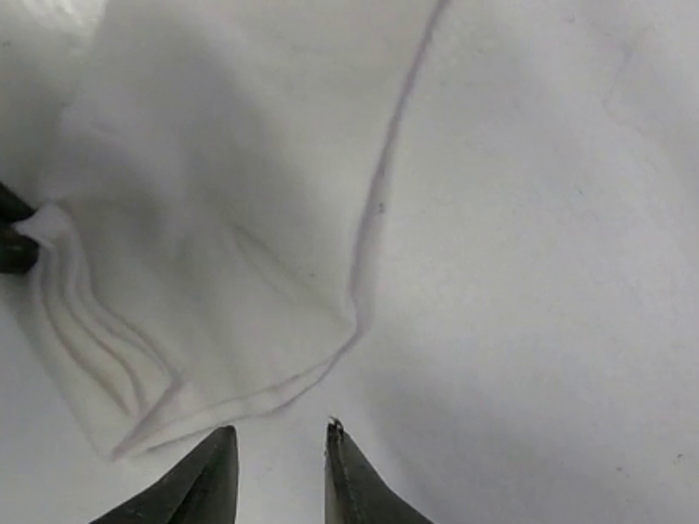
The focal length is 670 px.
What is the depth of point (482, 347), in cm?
20.1
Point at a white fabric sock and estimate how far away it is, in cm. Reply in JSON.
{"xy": [211, 182], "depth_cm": 20.2}
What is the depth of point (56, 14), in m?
0.197
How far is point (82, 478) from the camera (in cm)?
23.6
